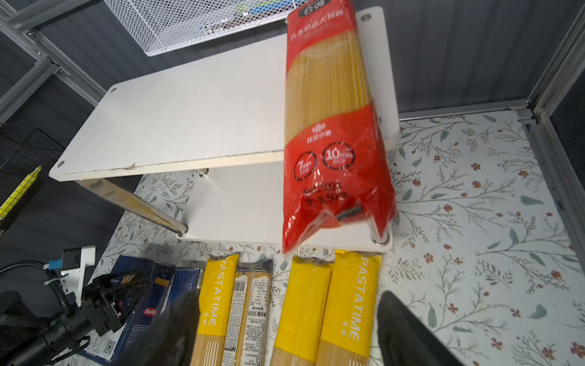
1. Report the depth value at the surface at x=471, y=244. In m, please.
0.440 m.
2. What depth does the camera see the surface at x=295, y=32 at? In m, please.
0.266 m.
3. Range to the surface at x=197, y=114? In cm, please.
30.1 cm.
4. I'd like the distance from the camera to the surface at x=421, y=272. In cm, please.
44.6 cm.
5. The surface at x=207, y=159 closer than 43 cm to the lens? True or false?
True.
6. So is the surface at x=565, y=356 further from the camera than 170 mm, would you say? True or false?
True.
